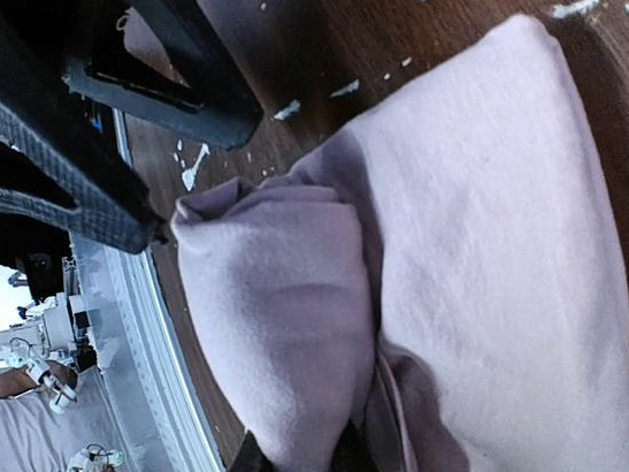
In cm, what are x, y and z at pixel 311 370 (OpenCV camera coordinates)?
(-0.1, 2.8, 8.0)

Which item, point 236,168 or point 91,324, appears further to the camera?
point 91,324

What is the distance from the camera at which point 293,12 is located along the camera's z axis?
96mm

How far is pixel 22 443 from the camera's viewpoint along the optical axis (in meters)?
0.727

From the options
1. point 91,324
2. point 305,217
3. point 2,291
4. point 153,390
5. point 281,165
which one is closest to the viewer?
point 305,217

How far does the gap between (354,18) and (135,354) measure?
12.53 inches

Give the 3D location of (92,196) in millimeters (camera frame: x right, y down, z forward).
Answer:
(-43, -7, 67)

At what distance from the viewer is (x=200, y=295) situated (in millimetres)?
86

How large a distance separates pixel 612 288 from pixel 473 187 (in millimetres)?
30

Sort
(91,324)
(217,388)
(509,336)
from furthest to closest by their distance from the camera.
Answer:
(91,324) → (217,388) → (509,336)

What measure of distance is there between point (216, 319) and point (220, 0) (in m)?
0.114

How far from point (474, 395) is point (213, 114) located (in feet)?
0.297

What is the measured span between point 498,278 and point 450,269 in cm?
1.0

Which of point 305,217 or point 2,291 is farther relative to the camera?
point 2,291

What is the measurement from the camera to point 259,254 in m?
0.083

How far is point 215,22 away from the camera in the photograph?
12.8 centimetres

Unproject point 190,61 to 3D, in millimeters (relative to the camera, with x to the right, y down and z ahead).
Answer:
(-31, -43, 87)

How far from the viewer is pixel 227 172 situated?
0.446 ft

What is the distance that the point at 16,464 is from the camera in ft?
2.268

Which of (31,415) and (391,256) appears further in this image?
(31,415)

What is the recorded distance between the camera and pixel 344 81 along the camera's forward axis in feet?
0.285

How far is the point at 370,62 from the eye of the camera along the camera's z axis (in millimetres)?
80

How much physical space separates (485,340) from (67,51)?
0.464 ft
